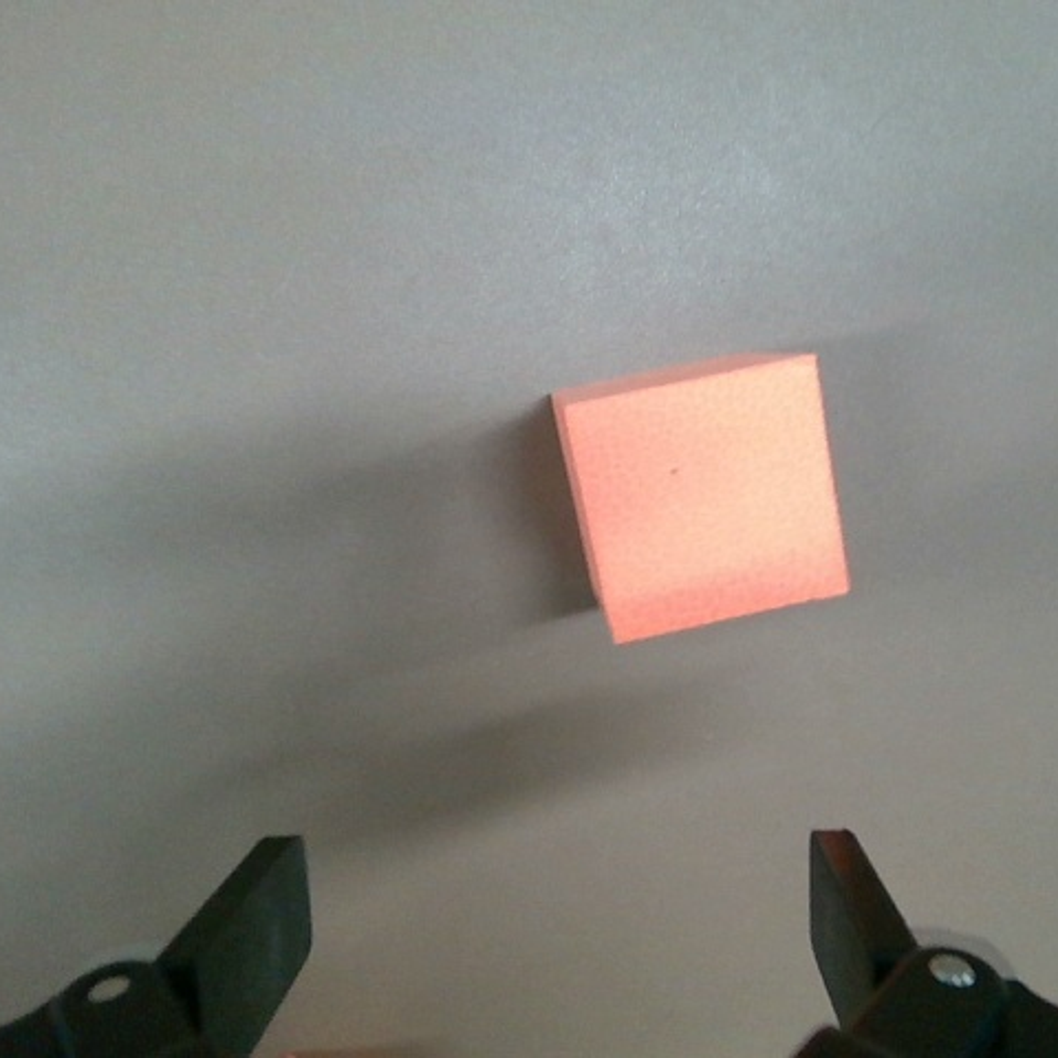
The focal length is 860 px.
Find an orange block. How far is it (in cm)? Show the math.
Position in the image: (697, 463)
Opposite edges: (579, 519), (829, 467)
Size in pixels = sqrt((829 - 579)^2 + (519 - 467)^2) = 255 px
Actual size ≈ 6.2 cm
Depth = focal length * actual size / size in pixels = 860 * 6.2 / 255 = 20.9 cm
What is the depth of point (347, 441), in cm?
24.6
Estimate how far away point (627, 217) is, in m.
0.240
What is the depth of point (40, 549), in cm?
24.2
